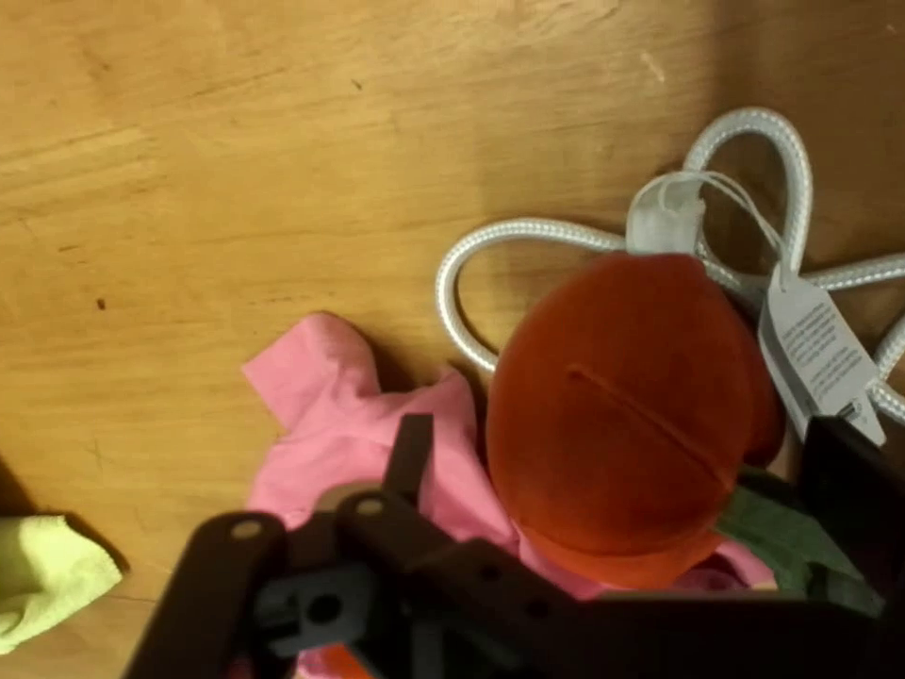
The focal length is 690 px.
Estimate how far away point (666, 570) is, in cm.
16.4
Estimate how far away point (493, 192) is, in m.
0.21
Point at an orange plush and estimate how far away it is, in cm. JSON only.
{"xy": [635, 406], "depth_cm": 15.2}
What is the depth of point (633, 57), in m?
0.18
